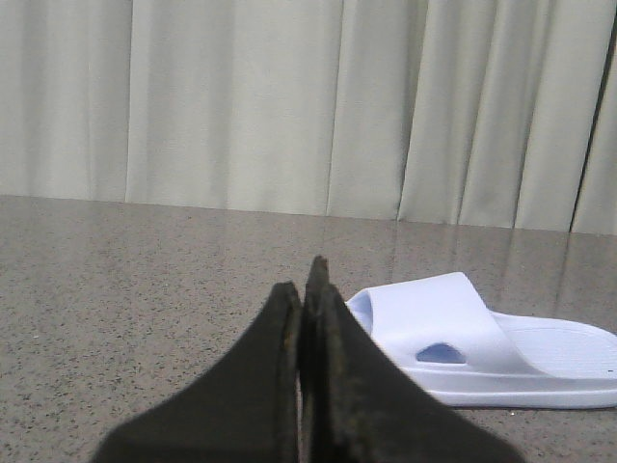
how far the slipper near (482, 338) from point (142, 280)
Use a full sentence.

Point (142, 280) lies at a distance from the slipper near (482, 338) of about 12.4 inches.

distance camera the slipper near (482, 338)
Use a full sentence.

Seen from the camera, the slipper near (482, 338) lies at a depth of 11.8 inches.

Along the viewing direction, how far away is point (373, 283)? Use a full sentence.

The distance from the camera to point (373, 283) is 19.7 inches.

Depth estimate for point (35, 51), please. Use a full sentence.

The picture puts point (35, 51) at a depth of 27.2 inches.

